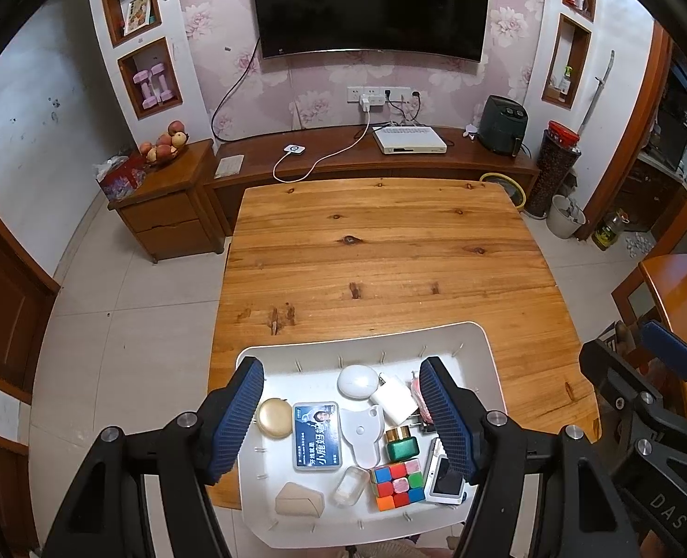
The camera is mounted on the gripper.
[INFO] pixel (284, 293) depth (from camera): 46 cm
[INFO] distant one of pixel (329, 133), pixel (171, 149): Pixel (329, 133)
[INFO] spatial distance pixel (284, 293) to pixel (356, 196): 27 cm
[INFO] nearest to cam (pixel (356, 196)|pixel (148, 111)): Pixel (356, 196)
